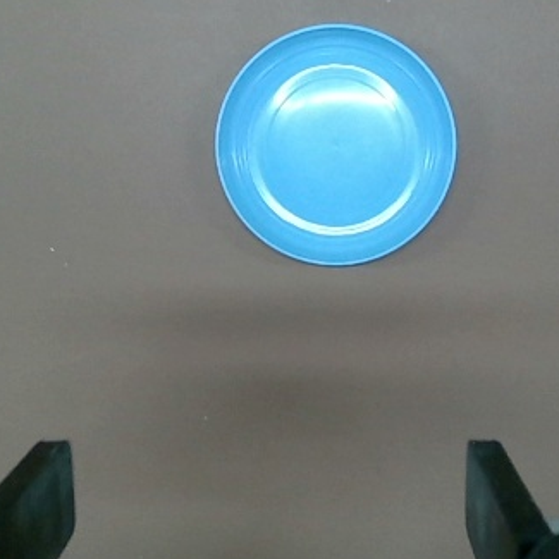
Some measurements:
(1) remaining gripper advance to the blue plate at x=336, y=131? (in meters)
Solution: 0.406 meters
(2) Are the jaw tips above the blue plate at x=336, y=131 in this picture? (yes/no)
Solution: no
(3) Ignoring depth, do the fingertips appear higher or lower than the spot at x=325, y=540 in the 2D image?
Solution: higher
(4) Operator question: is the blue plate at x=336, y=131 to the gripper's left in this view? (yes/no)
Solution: no
